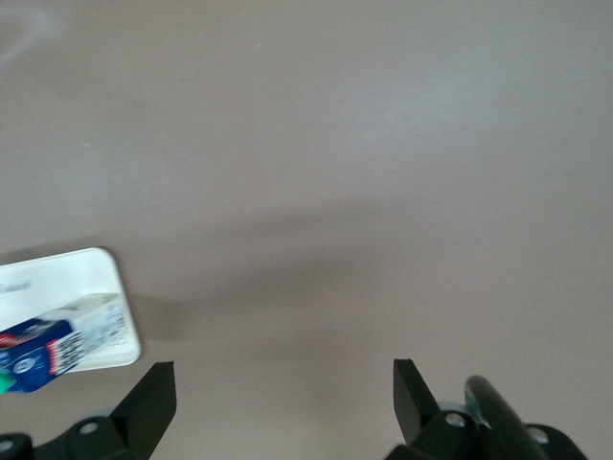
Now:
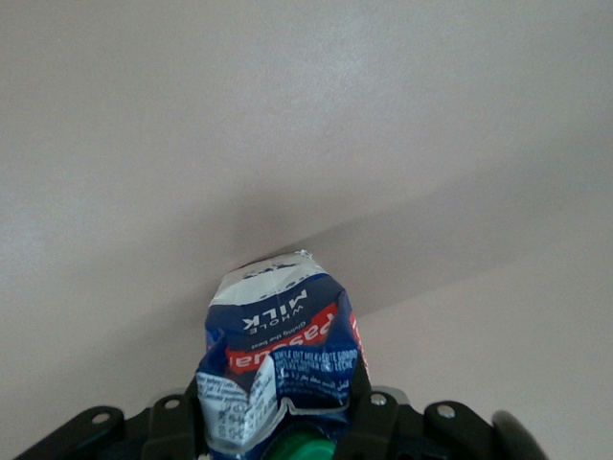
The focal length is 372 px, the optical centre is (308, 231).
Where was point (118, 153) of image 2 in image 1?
[330, 173]
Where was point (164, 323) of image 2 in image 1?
[322, 268]
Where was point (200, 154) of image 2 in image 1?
[372, 184]
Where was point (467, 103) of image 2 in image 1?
[526, 193]
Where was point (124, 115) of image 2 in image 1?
[340, 155]
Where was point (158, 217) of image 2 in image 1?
[339, 210]
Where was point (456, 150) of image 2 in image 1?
[513, 217]
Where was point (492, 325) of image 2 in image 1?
[509, 322]
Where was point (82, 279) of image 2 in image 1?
[288, 232]
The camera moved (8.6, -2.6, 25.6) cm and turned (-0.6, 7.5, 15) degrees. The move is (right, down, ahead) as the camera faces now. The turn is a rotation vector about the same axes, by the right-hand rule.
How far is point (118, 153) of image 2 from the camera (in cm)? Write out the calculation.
In image 1: (330, 173)
Lens distortion: small
With the camera's turn undone = (330, 173) rotated by (0.6, -7.5, -15) degrees = (265, 171)
Shift in x = 265 − 118 = 147 px
Pixels from centre = 265 − 308 = -43 px
Depth = (focal length × move right − pixels from centre × move ahead) ÷ shift = (372 × 8.6 − (-43) × 25.6) ÷ 147 = (3199.2 − (-1100.8)) ÷ 147 = 4300 ÷ 147 = 29.3 cm
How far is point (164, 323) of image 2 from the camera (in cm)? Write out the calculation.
In image 1: (322, 268)
Lens distortion: small
With the camera's turn undone = (322, 268) rotated by (0.6, -7.5, -15) degrees = (282, 266)
Shift in x = 282 − 164 = 118 px
Pixels from centre = 282 − 308 = -26 px
Depth = (focal length × move right − pixels from centre × move ahead) ÷ shift = (372 × 8.6 − (-26) × 25.6) ÷ 118 = (3199.2 − (-665.6)) ÷ 118 = 3864.8 ÷ 118 = 32.8 cm
